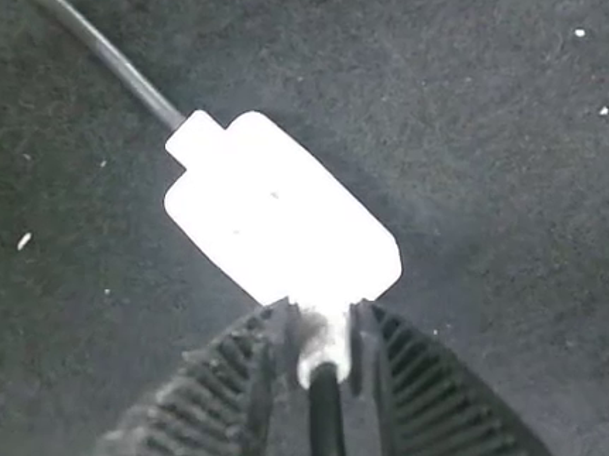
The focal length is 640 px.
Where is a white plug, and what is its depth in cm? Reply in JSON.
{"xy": [280, 220], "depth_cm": 13.8}
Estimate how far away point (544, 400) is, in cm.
16.7
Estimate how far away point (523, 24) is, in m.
0.129
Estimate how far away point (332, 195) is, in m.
0.139
